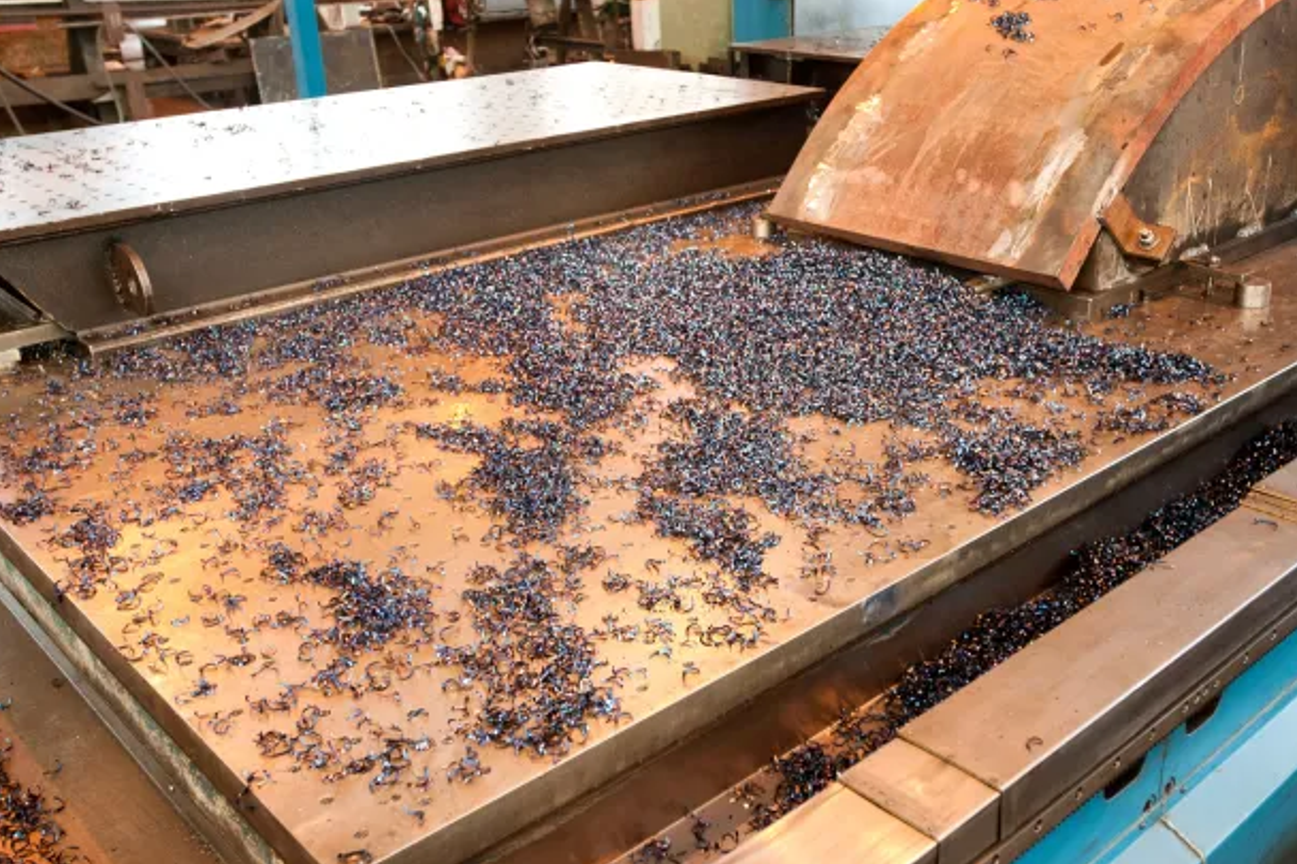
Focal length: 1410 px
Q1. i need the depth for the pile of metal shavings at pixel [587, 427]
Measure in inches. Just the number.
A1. 63.7

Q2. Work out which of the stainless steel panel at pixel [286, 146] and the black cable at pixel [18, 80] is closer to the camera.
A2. stainless steel panel

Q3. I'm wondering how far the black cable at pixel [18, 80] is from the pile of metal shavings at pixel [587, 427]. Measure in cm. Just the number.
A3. 357.4

